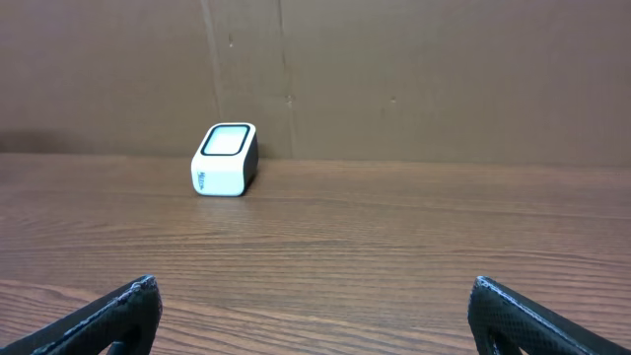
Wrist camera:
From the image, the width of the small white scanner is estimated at 11.0cm.
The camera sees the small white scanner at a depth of 51.0cm.
